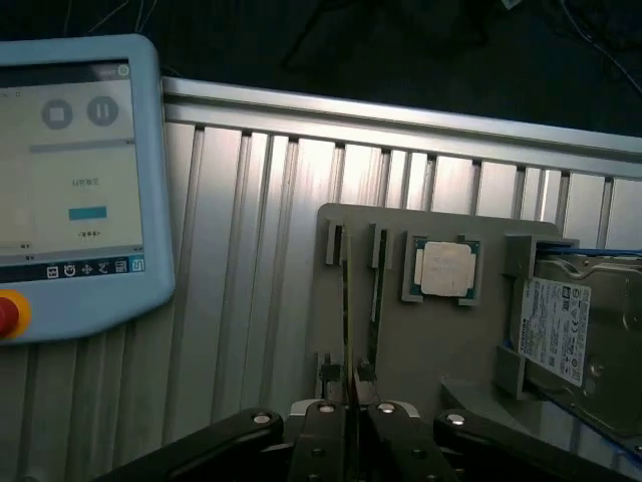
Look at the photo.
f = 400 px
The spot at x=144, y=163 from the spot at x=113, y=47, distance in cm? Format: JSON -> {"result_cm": 9.0}
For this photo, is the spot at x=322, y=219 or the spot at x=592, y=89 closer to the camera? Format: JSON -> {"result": "spot at x=322, y=219"}
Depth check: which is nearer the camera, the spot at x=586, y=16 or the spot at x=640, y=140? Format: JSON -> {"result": "spot at x=640, y=140"}
